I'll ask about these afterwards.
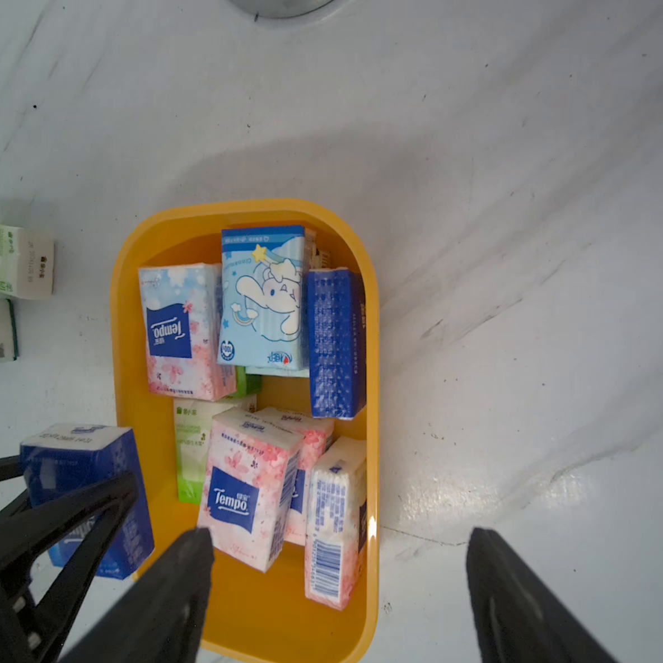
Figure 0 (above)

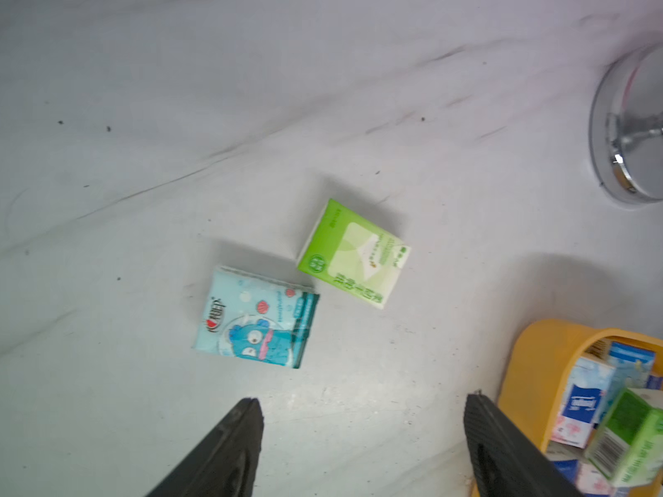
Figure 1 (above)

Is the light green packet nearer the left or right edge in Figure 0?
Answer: Left.
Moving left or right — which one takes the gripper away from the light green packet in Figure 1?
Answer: Left.
